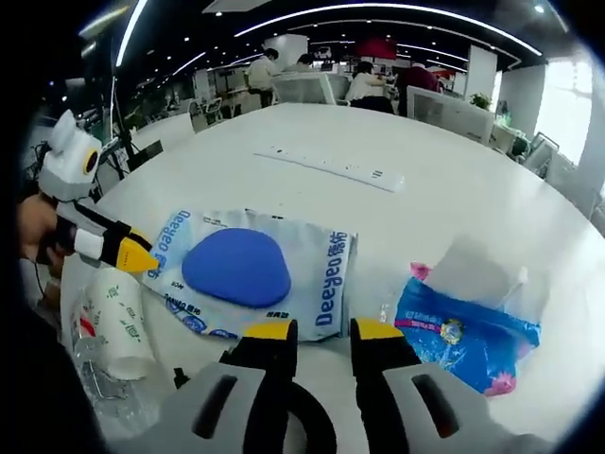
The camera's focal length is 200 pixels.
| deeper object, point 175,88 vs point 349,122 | point 175,88 |
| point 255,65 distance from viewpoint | 2380 mm |
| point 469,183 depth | 314 mm |
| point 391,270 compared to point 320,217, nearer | point 391,270 |
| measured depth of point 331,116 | 629 mm |
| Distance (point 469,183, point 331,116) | 514 mm |
